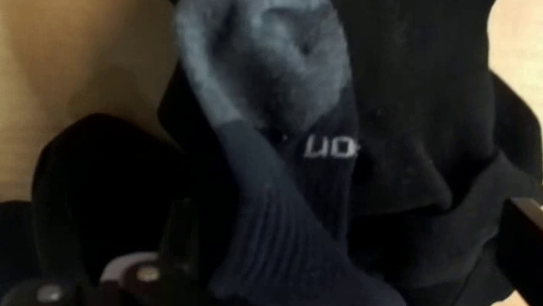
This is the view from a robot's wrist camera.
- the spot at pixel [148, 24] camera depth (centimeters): 21
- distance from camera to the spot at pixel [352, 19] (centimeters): 18
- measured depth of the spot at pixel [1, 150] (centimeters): 22
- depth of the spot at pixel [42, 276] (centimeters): 22
